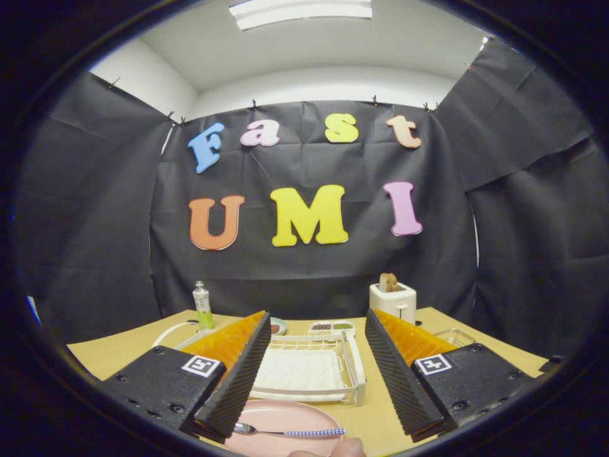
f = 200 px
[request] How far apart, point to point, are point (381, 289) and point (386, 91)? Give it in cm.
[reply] Approximately 156.3 cm
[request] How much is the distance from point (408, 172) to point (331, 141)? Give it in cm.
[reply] Approximately 46.4 cm
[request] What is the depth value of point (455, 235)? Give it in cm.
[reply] Approximately 85.2 cm
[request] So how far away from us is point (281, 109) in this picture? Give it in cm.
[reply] Approximately 108.2 cm
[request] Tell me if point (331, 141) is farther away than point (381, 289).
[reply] Yep
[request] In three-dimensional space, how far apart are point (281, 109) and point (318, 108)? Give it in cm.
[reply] Approximately 23.6 cm
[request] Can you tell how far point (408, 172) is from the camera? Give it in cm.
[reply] Approximately 96.2 cm
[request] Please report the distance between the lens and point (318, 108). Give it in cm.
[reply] Approximately 107.8 cm
